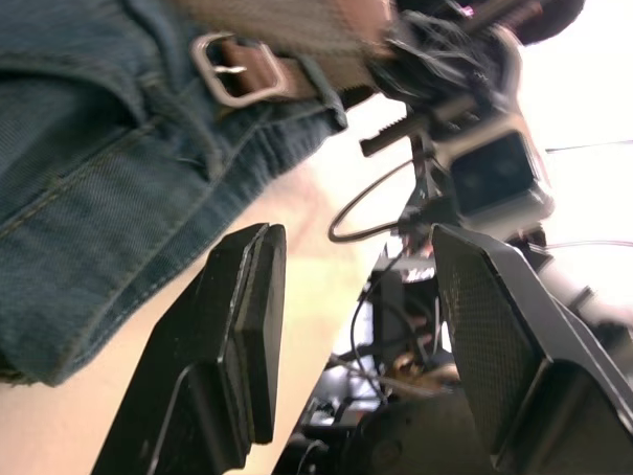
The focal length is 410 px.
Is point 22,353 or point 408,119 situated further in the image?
point 408,119

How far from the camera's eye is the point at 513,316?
2.46 inches

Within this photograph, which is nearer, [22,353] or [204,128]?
[22,353]

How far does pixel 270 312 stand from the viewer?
7.1cm

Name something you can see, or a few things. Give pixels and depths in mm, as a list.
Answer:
- silver buckle (230, 71): 216 mm

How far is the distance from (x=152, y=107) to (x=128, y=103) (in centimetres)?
1.4

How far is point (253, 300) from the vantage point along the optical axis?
68mm

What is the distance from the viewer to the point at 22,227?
13.9 cm

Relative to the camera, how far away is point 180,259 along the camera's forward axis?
206 millimetres

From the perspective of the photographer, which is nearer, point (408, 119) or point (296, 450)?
point (408, 119)

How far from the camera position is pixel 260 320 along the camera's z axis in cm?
6.5

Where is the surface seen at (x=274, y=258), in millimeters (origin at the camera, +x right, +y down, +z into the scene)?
(-8, 4, 80)

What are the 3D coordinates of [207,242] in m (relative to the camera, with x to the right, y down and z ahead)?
(-0.059, 0.003, 0.222)

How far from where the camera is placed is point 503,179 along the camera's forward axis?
0.186m

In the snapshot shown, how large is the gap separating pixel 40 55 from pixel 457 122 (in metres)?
0.176

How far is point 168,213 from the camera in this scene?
18.9 cm

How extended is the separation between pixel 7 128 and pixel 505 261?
0.517 feet
